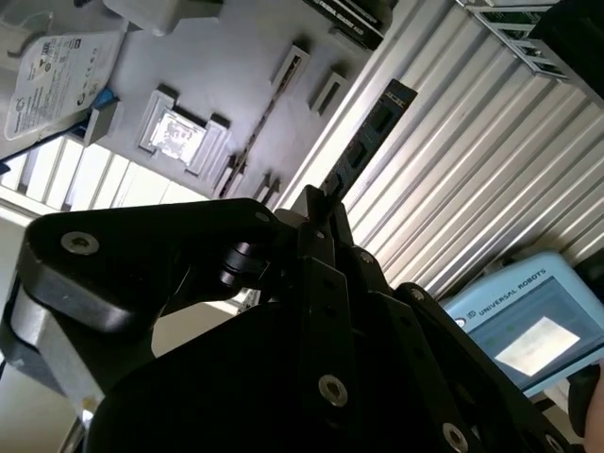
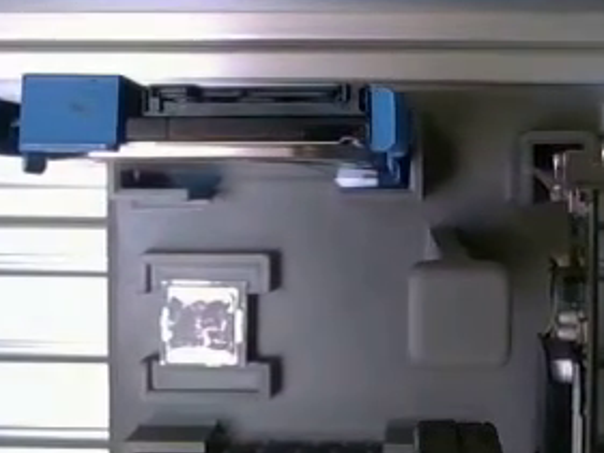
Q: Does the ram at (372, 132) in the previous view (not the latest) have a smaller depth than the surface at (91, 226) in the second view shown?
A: yes
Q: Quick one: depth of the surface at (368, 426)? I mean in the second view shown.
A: 14.8 inches
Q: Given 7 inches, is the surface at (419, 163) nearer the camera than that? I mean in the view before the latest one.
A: no
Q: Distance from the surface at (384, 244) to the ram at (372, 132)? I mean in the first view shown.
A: 10.7 inches
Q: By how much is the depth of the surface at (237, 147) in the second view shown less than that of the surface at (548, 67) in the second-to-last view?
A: 2.2 inches
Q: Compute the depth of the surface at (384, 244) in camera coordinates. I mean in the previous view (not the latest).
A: 15.6 inches
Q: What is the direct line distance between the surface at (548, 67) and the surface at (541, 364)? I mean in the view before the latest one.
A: 14.0 inches
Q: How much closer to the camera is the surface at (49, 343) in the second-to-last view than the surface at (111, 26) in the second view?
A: 12.6 inches
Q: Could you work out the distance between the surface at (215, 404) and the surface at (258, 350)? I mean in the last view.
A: 1.2 inches
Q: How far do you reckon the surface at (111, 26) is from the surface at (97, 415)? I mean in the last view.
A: 6.9 inches
